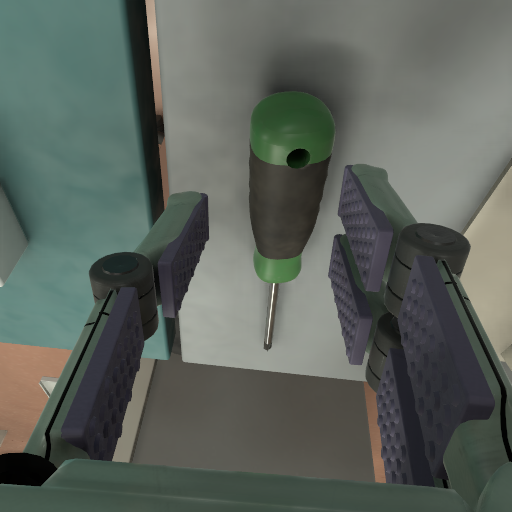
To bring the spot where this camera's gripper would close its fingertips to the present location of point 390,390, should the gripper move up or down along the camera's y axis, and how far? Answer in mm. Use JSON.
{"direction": "down", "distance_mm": 34}

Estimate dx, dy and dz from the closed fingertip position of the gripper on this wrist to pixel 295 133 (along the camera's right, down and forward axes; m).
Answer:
(0.009, -0.039, 0.011)

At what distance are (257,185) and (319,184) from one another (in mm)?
25

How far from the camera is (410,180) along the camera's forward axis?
0.621ft

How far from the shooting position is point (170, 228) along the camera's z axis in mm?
115

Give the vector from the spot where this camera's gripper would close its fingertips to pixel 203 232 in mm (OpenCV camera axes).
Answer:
(-23, -4, 7)

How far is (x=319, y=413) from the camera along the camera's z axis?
105.7 centimetres

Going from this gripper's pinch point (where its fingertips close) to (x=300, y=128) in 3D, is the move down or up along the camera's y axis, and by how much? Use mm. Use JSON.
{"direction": "up", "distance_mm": 41}

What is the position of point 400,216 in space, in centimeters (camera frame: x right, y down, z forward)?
(3.5, -1.0, 9.8)

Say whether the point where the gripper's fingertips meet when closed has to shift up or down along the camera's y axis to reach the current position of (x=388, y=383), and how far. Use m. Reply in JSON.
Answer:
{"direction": "down", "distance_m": 0.033}

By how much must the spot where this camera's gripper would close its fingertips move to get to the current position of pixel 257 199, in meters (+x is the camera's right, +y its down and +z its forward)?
(-0.004, -0.020, 0.038)

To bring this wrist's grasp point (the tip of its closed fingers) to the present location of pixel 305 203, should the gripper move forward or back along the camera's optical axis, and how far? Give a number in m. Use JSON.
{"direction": "forward", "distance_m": 0.037}

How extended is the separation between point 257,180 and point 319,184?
0.082 ft

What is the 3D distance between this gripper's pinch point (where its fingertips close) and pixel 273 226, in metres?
0.047

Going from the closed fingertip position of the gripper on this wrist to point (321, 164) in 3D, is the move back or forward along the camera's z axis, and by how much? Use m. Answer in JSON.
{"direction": "forward", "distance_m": 0.023}

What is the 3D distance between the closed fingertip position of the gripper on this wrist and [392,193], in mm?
40

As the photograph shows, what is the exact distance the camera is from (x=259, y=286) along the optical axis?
258mm

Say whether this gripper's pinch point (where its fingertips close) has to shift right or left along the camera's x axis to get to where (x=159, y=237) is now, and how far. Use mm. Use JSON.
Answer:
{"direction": "left", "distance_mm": 31}

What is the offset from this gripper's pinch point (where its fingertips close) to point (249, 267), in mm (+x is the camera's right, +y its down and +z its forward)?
(-9, 11, 114)

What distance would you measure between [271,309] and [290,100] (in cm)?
14.0
